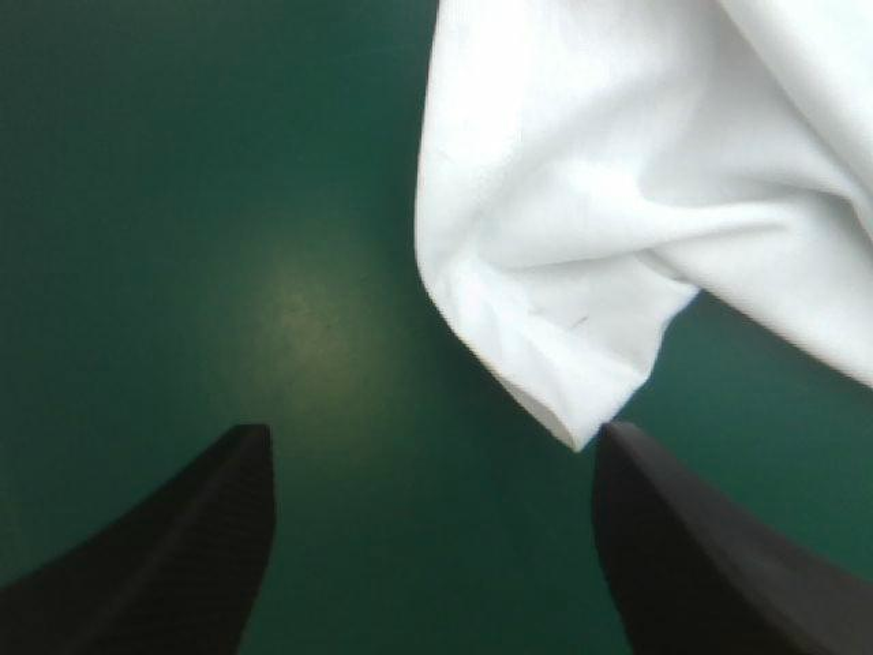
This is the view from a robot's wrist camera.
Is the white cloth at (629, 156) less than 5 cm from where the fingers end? No.
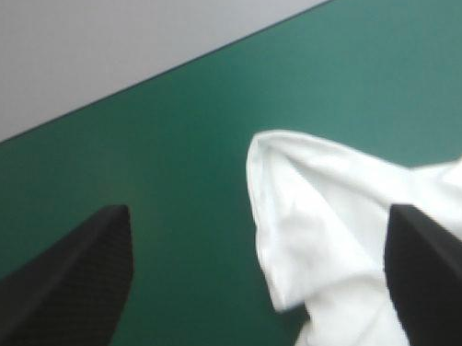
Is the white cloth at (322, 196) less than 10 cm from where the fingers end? No.
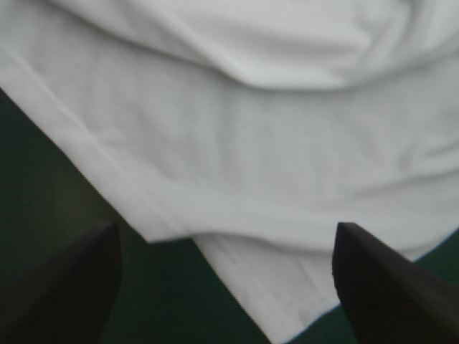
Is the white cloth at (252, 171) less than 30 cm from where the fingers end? Yes.
